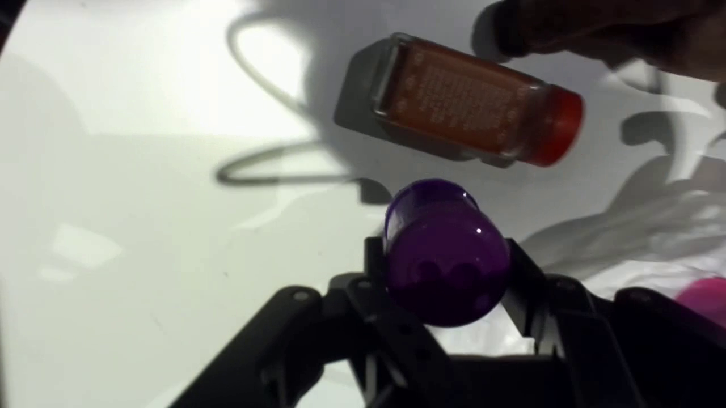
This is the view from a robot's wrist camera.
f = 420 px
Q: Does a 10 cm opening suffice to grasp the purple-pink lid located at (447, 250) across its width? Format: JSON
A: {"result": true}
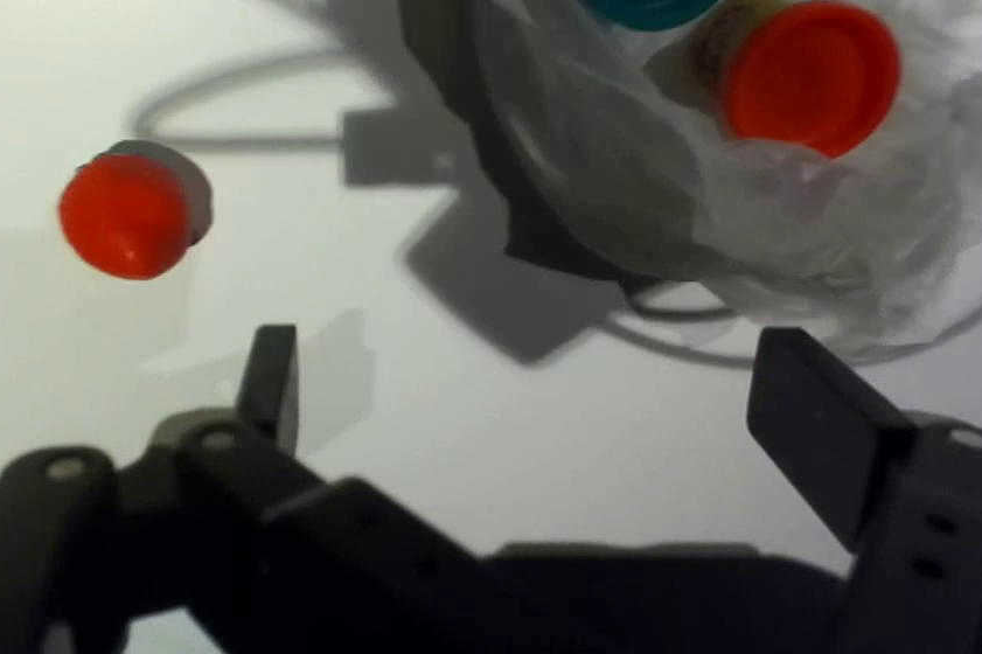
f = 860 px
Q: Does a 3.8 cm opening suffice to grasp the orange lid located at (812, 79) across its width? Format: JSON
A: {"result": false}
